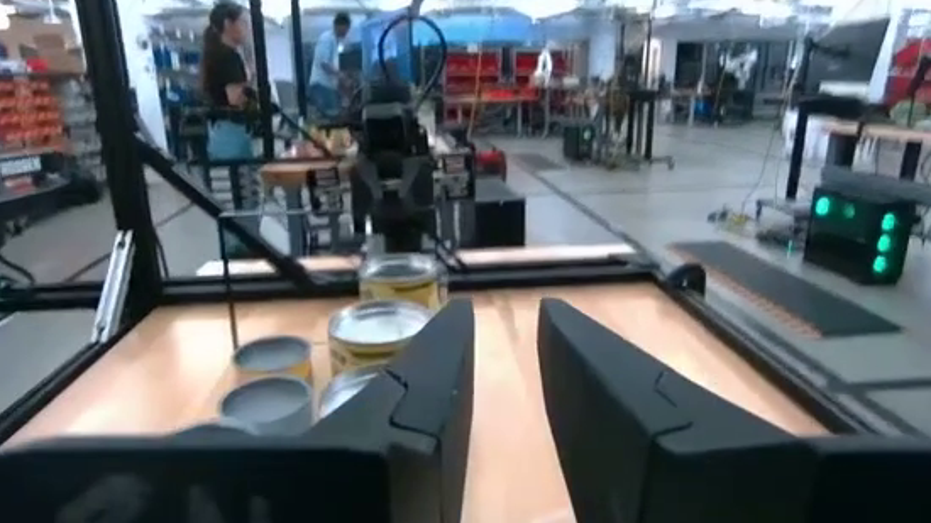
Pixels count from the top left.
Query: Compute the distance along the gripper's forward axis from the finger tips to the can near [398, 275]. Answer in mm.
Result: Estimated 315 millimetres.
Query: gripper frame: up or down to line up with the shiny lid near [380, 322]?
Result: Move the gripper down.
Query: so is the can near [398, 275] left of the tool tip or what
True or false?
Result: true
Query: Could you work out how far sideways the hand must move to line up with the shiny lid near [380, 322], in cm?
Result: 6.7 centimetres left, roughly.
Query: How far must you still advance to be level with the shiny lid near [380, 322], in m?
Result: About 0.223 metres along the axis.
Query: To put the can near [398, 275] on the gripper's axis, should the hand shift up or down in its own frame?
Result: Shift down.
